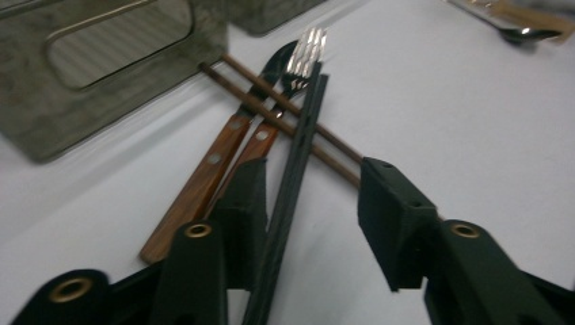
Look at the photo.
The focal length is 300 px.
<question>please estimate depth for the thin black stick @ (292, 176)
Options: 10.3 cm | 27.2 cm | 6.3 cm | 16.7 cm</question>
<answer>16.7 cm</answer>
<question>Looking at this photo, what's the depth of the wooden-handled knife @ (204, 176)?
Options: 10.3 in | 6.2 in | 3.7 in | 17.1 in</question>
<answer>6.2 in</answer>
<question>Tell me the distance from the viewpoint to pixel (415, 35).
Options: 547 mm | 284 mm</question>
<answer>284 mm</answer>
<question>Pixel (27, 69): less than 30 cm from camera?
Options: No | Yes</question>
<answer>Yes</answer>
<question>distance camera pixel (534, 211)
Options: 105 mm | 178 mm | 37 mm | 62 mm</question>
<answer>178 mm</answer>
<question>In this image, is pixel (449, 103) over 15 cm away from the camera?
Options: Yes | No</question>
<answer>Yes</answer>
